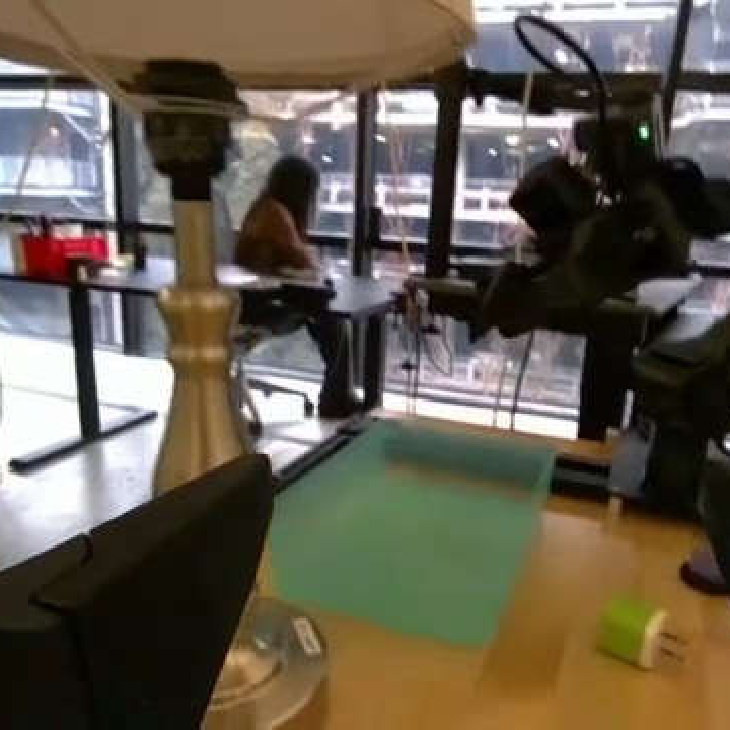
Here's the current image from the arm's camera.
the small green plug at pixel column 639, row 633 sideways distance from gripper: right: 0.13 meters
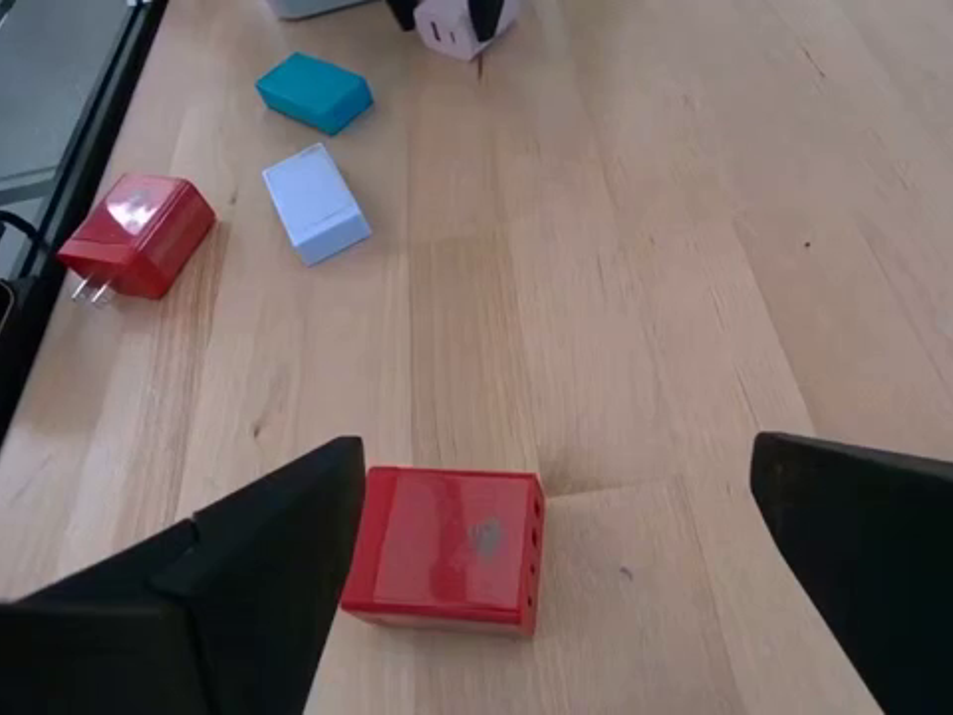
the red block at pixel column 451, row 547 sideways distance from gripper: left: 0.03 meters
